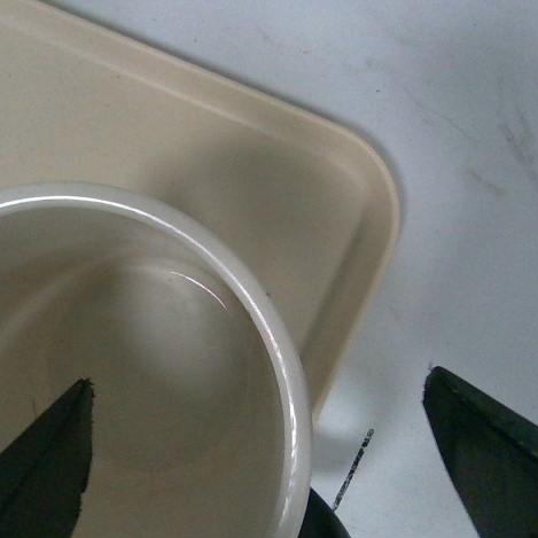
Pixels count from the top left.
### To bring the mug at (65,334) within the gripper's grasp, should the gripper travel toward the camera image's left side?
Yes

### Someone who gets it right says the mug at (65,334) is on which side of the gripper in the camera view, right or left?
Left

